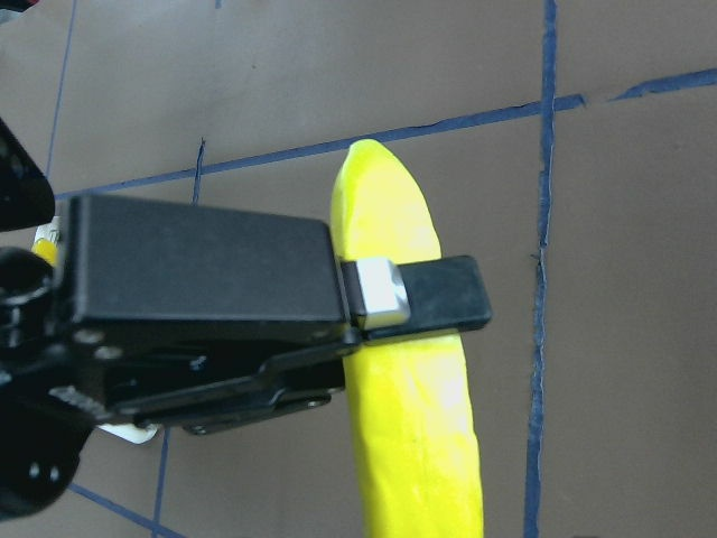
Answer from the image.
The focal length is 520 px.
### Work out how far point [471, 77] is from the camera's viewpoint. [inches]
16.3 inches

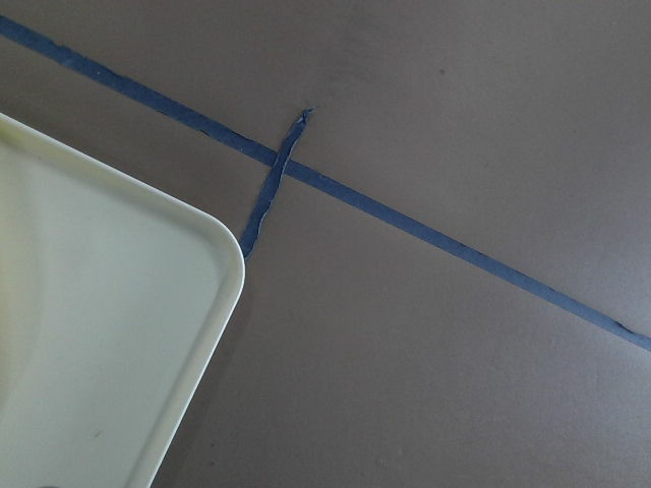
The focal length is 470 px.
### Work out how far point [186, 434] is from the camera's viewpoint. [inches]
10.2 inches

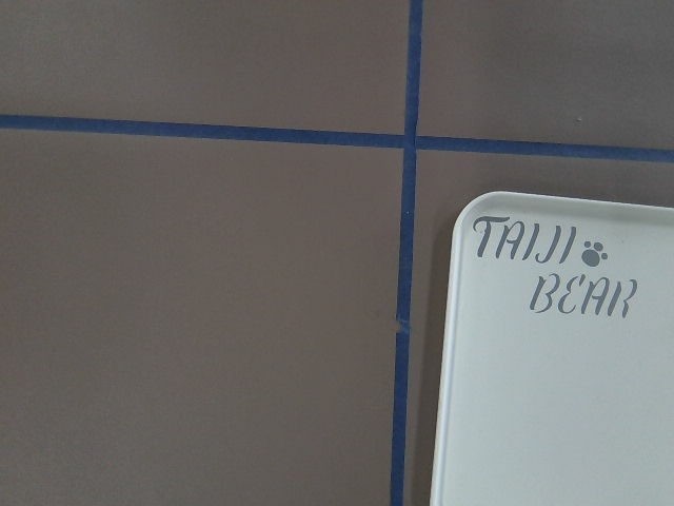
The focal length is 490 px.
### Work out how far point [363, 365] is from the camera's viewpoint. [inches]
14.2 inches

